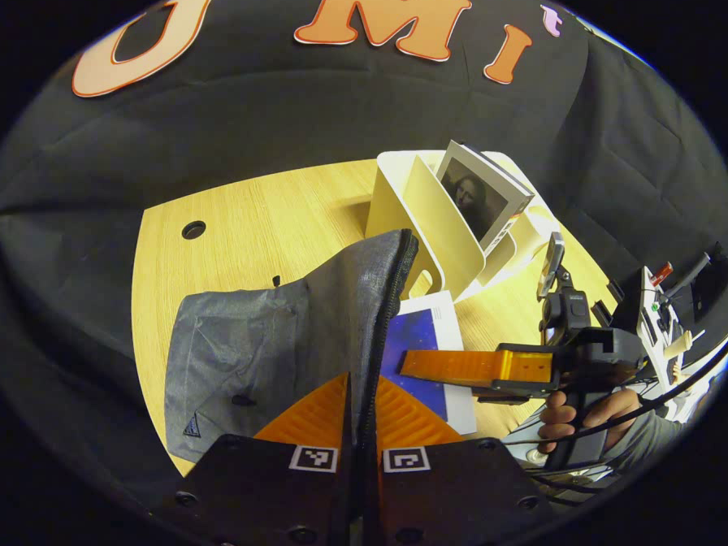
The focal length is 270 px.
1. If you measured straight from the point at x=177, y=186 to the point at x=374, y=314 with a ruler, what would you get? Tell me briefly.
63.3 cm
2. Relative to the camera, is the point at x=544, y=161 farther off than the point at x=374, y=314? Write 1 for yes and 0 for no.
1
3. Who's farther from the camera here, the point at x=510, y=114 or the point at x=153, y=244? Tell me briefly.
It would be the point at x=510, y=114.
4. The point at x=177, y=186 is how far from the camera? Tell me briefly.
I'd estimate 47.8 cm.
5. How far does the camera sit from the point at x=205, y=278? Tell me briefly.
About 41.8 cm from the camera.
